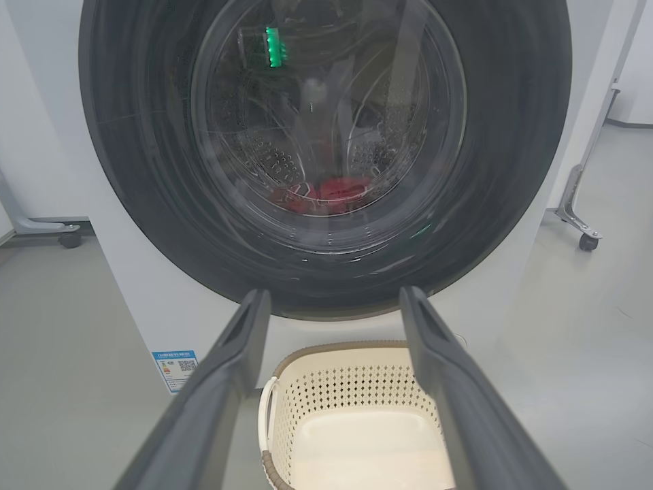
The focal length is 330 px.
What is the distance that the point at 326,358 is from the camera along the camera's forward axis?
1.631 feet

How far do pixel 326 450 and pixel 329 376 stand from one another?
4.54 inches

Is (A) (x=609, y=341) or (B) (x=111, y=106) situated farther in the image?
(A) (x=609, y=341)

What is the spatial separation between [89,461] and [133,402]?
106 millimetres

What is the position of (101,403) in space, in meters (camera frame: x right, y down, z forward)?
(-0.402, 0.282, 0.568)

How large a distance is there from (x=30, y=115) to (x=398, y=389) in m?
1.132

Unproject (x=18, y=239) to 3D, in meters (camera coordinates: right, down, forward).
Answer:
(-0.970, -0.017, 1.014)

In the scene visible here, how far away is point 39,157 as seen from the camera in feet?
3.060

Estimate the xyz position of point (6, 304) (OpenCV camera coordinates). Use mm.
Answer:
(-783, 145, 779)

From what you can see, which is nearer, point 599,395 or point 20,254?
point 599,395

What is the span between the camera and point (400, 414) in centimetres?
53.6

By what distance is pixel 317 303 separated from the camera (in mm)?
416

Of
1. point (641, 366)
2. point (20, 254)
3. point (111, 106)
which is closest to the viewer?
point (111, 106)

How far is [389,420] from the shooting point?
53.4 centimetres

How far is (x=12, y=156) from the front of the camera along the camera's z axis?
929mm

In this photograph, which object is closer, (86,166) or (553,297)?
(86,166)

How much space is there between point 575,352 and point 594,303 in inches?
8.13

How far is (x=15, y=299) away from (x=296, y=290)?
2.736 feet

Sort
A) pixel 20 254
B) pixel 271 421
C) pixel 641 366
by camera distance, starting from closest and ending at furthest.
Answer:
pixel 271 421
pixel 641 366
pixel 20 254

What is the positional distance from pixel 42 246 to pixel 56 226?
0.235ft

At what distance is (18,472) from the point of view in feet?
1.521

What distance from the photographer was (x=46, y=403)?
22.21 inches

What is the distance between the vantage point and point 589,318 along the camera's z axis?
73.7 centimetres
